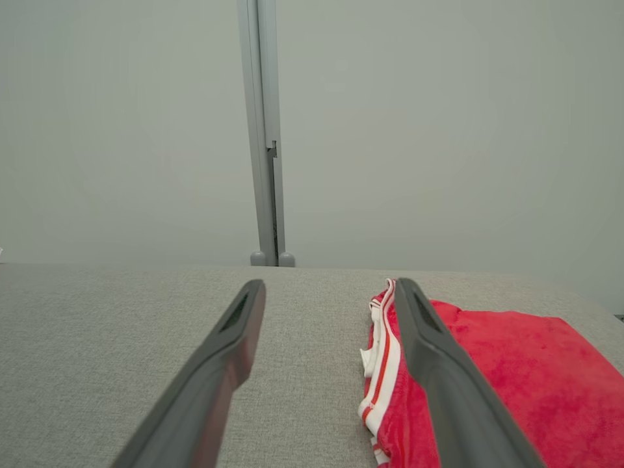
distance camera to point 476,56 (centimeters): 63.6
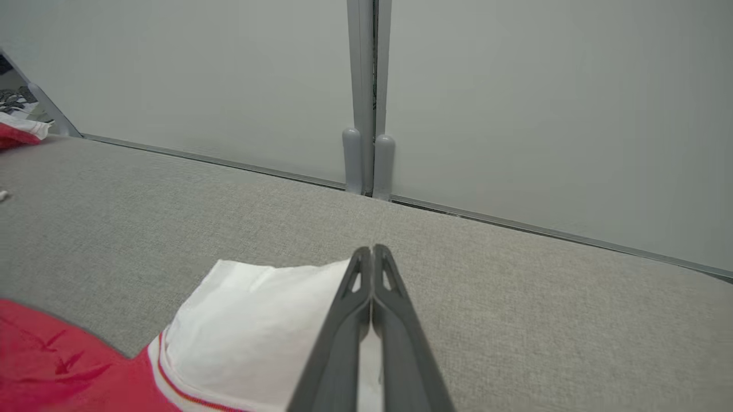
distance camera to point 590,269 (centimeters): 25.1
